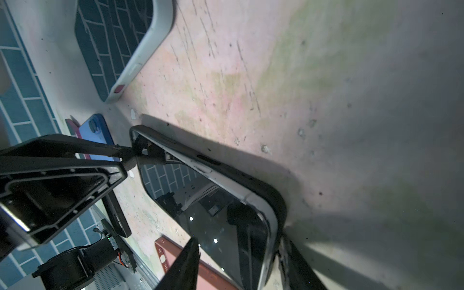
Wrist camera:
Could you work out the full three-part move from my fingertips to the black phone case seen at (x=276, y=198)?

2.1 cm right, 3.1 cm up, 0.1 cm forward

